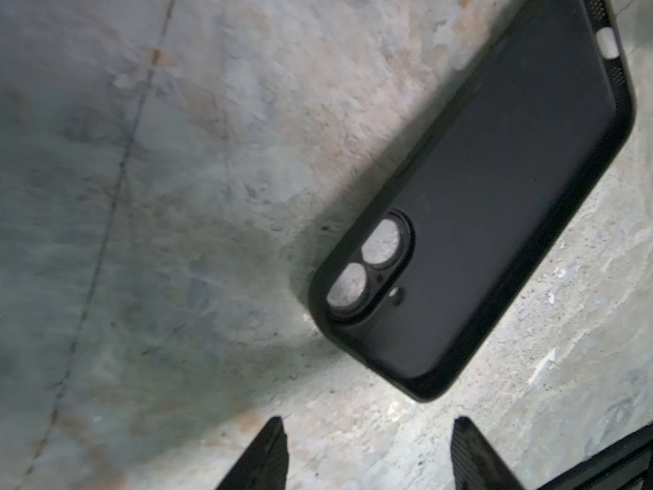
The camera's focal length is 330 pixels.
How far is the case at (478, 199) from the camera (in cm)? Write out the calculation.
True size ~ 15.9 cm
Opposite edges: (359, 361), (614, 18)
Apparent size = sqrt((614 - 359)**2 + (361 - 18)**2) = 427 px
Distance from the camera = focal length * true size / apparent size = 330 * 15.9 / 427 = 12.3 cm
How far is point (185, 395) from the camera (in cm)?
9.5
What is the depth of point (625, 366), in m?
0.21
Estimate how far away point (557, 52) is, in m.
0.12
